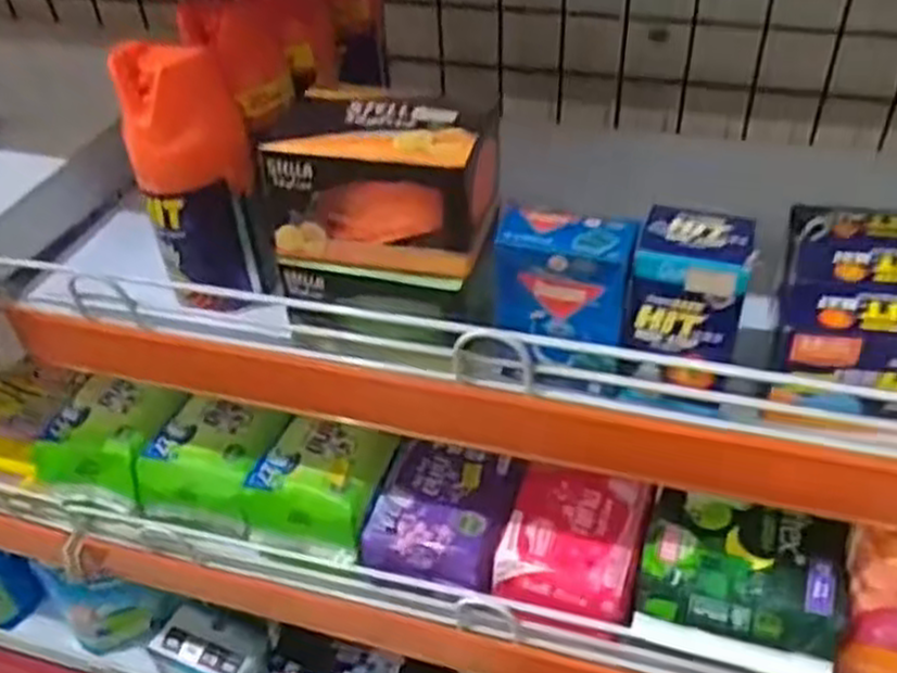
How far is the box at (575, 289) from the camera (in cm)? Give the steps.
Endpoints: (566, 212), (566, 389)
True size ≈ 8.8 cm
Apparent size = 389 − 212 = 177 px
Focal length ≈ 850 px
Distance = focal length × true size ÷ apparent size = 850 × 8.8 ÷ 177 = 42.3 cm
